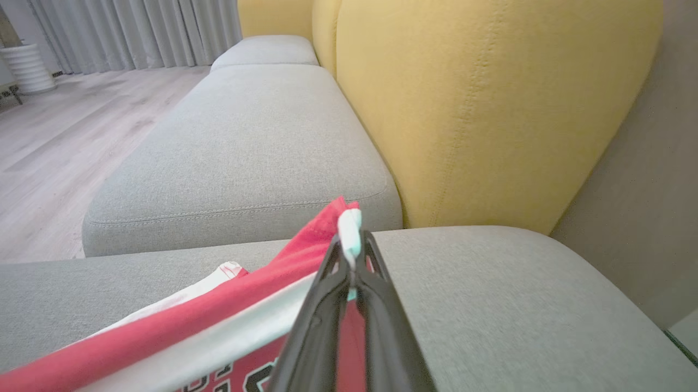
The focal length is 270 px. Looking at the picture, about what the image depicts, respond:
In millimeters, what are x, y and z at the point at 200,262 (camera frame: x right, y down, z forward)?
(-166, 49, 298)

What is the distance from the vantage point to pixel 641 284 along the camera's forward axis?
41.8cm

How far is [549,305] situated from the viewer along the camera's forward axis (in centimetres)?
26.2

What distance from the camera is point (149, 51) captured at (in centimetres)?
277.5

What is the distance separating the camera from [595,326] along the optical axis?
24.6 centimetres

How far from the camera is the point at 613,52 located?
1.060ft

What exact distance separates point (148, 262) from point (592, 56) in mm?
589

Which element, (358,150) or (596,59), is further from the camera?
(358,150)

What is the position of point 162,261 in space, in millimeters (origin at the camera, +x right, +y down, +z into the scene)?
(-211, 48, 301)

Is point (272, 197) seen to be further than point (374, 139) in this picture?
No

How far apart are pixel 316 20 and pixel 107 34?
2.425m

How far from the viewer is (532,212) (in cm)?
47.8

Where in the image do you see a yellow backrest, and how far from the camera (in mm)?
(491, 108), 352 mm

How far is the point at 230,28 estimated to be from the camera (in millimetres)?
2801

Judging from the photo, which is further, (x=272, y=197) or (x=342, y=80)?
(x=342, y=80)

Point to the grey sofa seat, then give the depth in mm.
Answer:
(491,283), 280 mm

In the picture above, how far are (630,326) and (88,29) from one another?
4.225 meters

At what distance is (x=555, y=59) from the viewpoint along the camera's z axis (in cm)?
31.9

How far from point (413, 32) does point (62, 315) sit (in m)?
0.588
